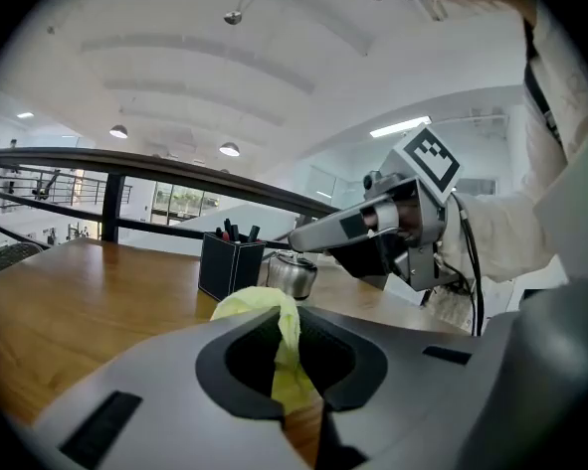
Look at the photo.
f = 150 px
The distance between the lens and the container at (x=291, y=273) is 14.3 centimeters.
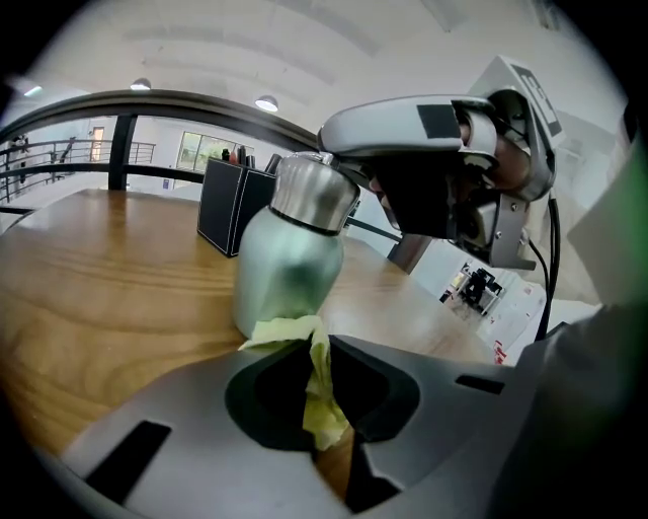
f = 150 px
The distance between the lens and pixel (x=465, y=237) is 9.6 centimeters.
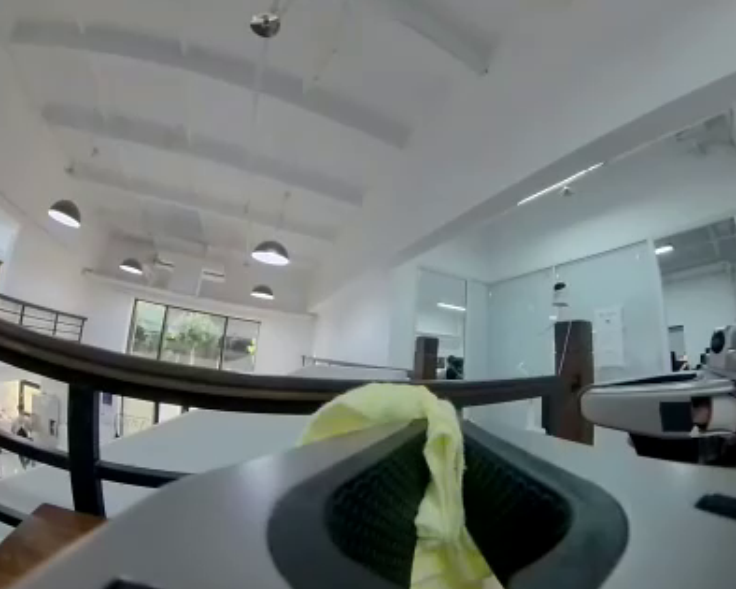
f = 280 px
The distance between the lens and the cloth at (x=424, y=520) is 9.0 centimeters.
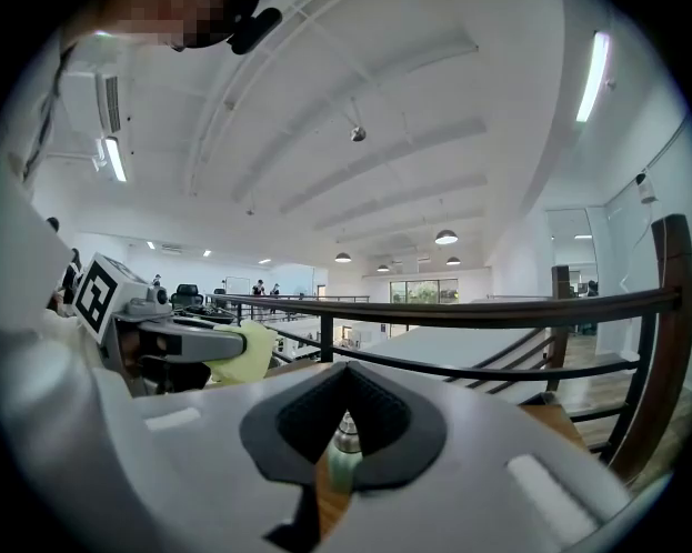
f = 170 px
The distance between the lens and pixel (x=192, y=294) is 204.7 centimeters.
